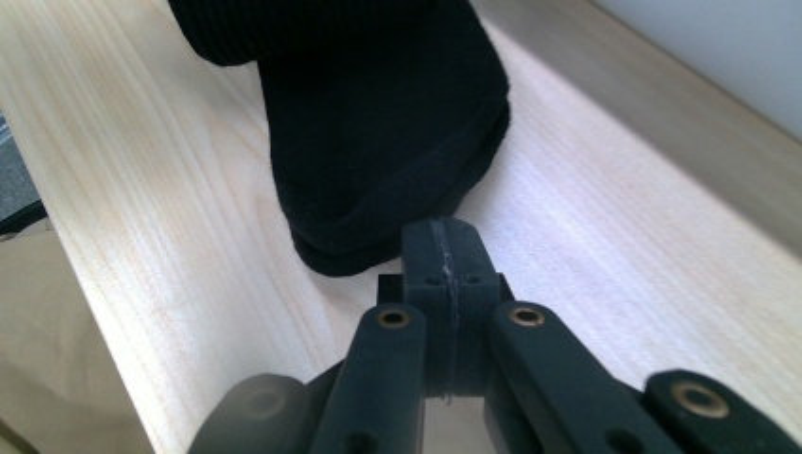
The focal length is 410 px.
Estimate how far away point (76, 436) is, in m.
0.25
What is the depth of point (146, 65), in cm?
17.3
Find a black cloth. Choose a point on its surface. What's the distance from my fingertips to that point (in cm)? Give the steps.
Where the fingertips would meet: at (432, 250), depth: about 11.2 cm
Black cloth: at (384, 89), depth: about 13.2 cm
Forward = object depth - fingertip depth = 13.2 - 11.2 = 2.0 cm
Right of the fingertips: about -1.4 cm
Down from the fingertips: about -5.0 cm
Straight-line distance = sqrt(forward^2 + right^2 + down^2) = sqrt(2.0^2 + (-1.4)^2 + (-5.0)^2) = 5.6 cm
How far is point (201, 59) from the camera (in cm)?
16.8
